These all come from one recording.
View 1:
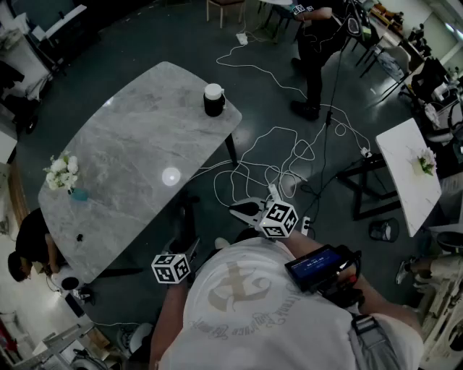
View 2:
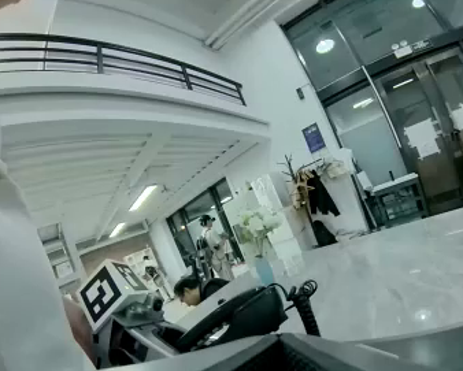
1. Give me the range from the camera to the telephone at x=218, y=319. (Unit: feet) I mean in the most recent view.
approx. 0.7 ft
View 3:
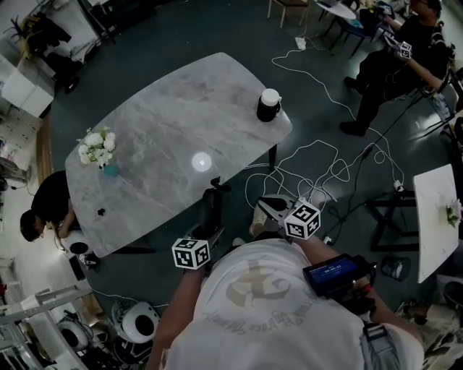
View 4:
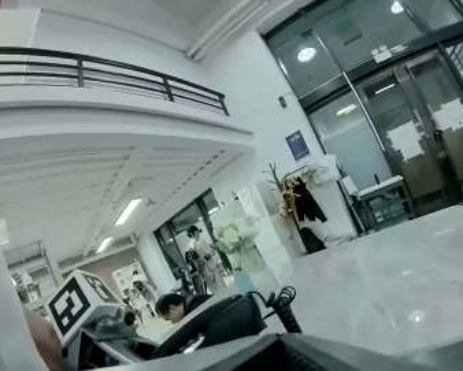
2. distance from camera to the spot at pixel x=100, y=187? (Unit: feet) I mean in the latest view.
approx. 10.0 ft
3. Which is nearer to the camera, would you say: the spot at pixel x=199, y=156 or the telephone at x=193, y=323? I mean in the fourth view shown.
the telephone at x=193, y=323
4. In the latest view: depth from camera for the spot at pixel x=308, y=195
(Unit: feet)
approx. 9.4 ft
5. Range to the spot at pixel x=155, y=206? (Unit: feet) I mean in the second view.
approx. 15.9 ft
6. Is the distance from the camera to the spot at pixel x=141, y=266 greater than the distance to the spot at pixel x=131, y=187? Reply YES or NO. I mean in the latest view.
YES
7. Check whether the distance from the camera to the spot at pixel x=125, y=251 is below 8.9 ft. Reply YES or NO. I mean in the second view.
NO
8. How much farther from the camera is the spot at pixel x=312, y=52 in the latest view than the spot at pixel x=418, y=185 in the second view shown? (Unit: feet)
3.2 ft
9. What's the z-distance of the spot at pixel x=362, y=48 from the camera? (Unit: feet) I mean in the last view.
approx. 8.6 ft
